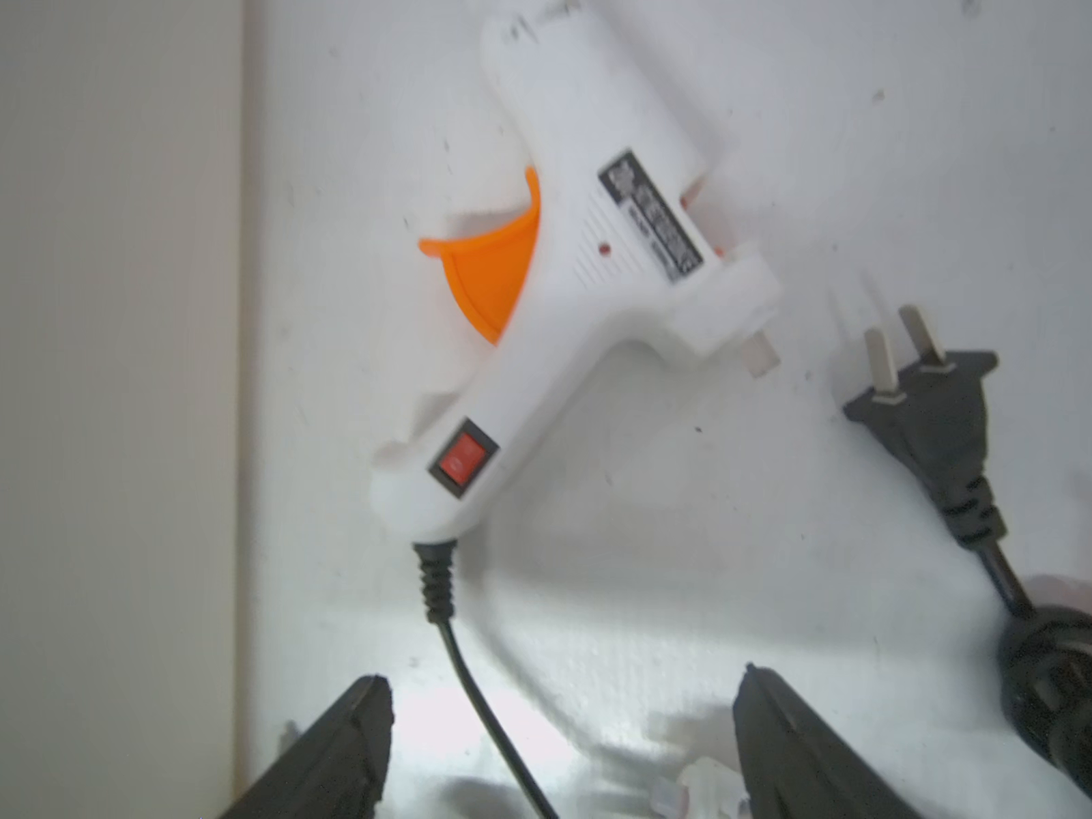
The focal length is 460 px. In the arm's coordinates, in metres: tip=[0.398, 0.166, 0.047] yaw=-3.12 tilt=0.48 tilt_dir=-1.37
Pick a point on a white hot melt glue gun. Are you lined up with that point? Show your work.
White hot melt glue gun: pixel (562, 298)
Going straight down, the gripper lands at: (541, 614)
Error right in the picture ~ 0.006 m
Error up in the picture ~ 0.077 m
Picture right, in the arm's axes = (cos(yaw), sin(yaw)) = (cos(-3.12), sin(-3.12)) = (-1.000, -0.022)
Picture up, in the arm's axes = (-sin(yaw), cos(yaw)) = (0.022, -1.000)
Move = error right * picture right + error up * picture up = 0.006 * (-1.000, -0.022) + 0.077 * (0.022, -1.000) = (-0.004, -0.077) m
Target = tip + move = (0.398, 0.166) + (-0.004, -0.077) = (0.394, 0.089) m
Distance to move = sqrt((-0.004)**2 + (-0.077)**2) = 0.077 m
Lined up (within 0.02 m)? 0.077 >= 0.02, so no
